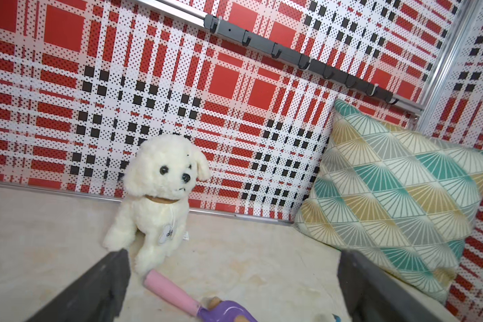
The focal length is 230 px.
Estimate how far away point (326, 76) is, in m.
0.623
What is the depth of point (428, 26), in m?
0.707
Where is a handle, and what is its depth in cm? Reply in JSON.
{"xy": [158, 283], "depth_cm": 36.5}
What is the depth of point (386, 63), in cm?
70.6
